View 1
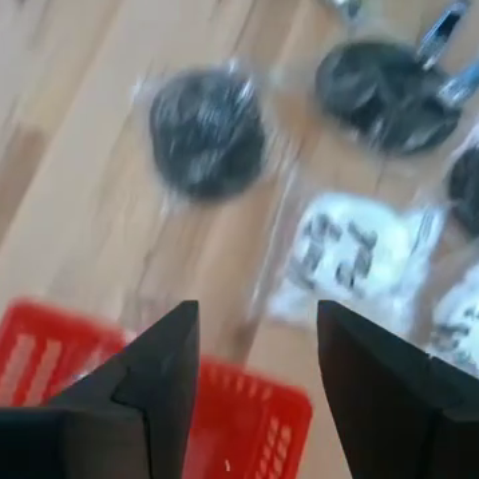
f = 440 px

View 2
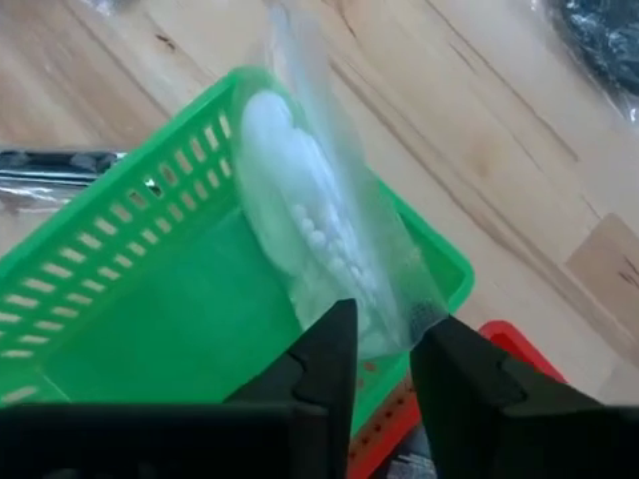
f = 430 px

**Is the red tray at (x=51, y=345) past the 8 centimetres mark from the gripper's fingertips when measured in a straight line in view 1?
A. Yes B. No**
A

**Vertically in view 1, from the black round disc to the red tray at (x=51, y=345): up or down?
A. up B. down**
B

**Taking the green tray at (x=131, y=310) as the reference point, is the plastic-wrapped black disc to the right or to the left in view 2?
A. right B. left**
A

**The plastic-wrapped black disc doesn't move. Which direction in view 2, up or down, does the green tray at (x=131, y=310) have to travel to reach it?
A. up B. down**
A

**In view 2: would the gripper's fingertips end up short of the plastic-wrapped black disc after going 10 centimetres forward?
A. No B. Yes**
B

